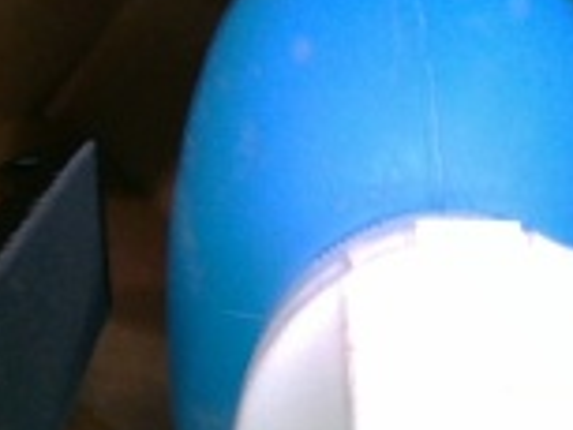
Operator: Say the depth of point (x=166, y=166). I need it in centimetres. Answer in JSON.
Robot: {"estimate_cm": 24}
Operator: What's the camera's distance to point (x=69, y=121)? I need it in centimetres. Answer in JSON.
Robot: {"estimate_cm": 24}
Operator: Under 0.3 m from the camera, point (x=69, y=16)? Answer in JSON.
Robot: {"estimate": true}
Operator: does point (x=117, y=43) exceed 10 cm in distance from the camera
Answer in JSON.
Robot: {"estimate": true}
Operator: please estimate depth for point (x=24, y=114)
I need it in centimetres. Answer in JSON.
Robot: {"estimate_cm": 22}
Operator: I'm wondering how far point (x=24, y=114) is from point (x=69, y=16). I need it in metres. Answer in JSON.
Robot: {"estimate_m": 0.04}
